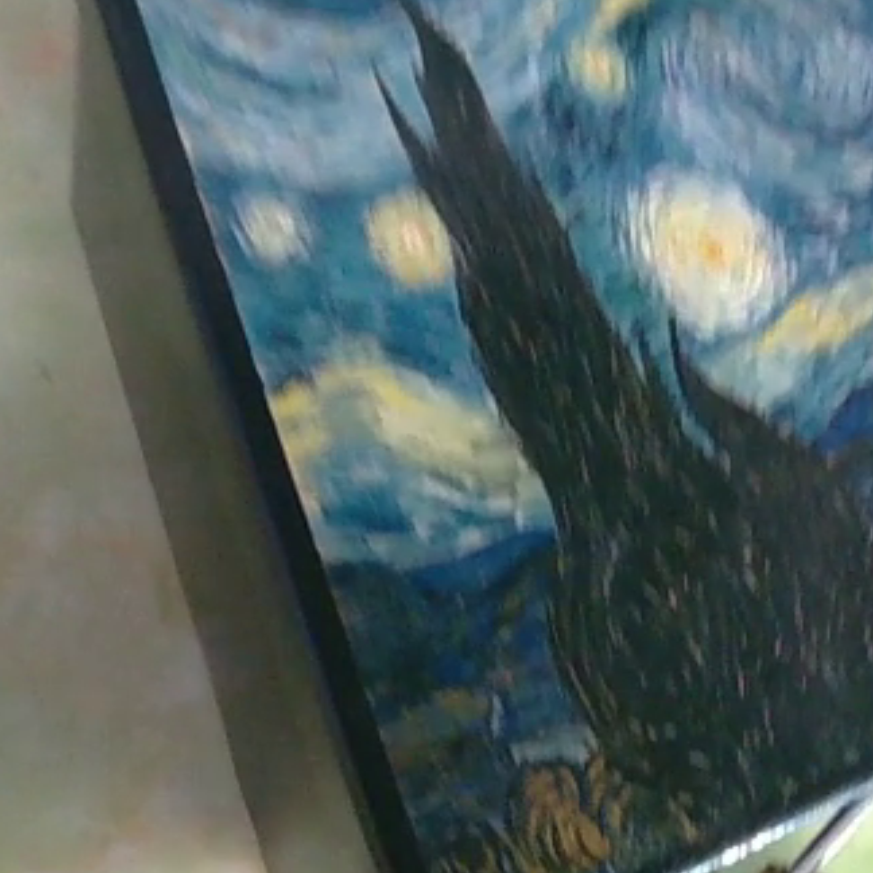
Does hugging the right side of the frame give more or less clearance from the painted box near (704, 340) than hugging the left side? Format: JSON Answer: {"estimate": "less"}
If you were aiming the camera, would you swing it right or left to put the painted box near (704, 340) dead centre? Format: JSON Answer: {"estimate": "right"}
